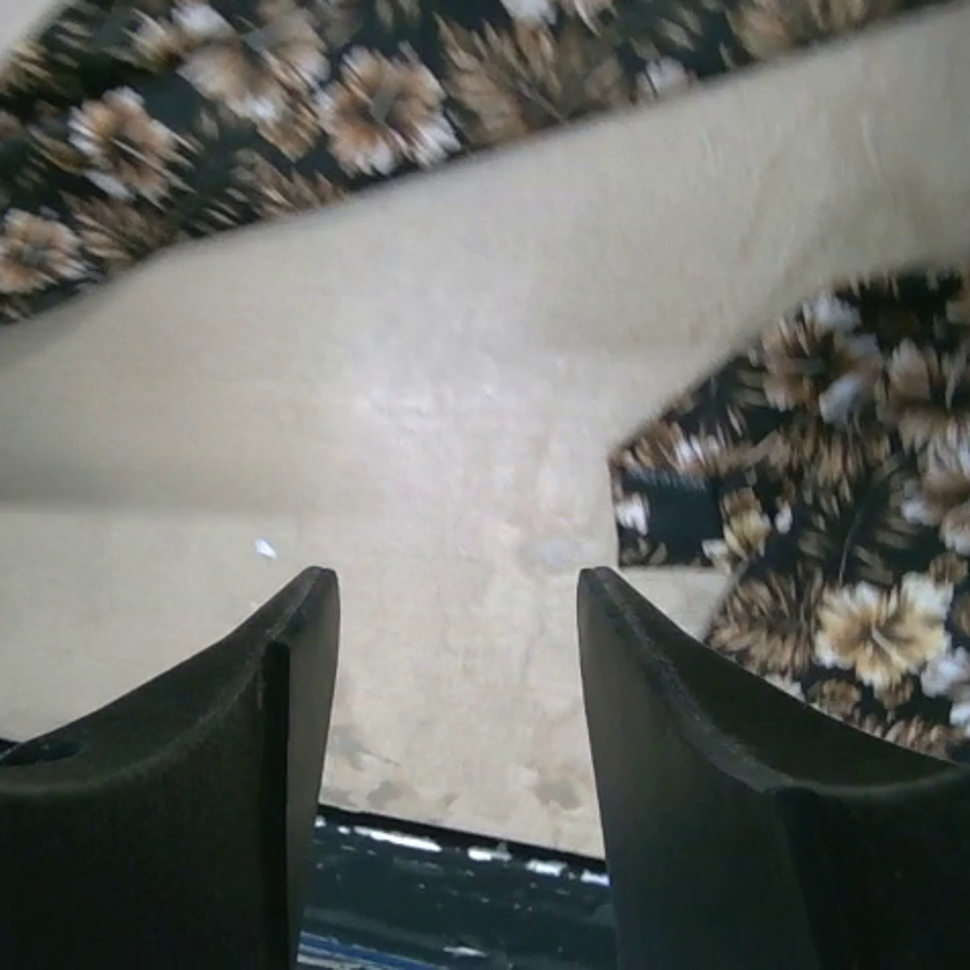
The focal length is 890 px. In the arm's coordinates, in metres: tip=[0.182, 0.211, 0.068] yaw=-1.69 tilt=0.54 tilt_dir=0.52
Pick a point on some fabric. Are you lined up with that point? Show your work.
Fabric: at (938, 465)
Where the gripper would land: (551, 444)
Error right in the image ≈ 0.080 m
Error up in the image ≈ 0.008 m, ignoring height (the point only appears below the landing spot because of the viewpoint)
Image right, in the arm's axes = (cos(yaw), sin(yaw)) = (cos(-1.69), sin(-1.69)) = (-0.119, -0.993)
Image up, in the arm's axes = (-sin(yaw), cos(yaw)) = (0.993, -0.119)
Move = error right * image right + error up * image up = 0.080 * (-0.119, -0.993) + 0.008 * (0.993, -0.119) = (-0.002, -0.080) m
New position = tip + move = (0.182, 0.211) + (-0.002, -0.080) = (0.180, 0.131) m
Distance to move = sqrt((-0.002)^2 + (-0.080)^2) = 0.080 m
Lined up (within 0.02 m)? 0.080 >= 0.02, so no
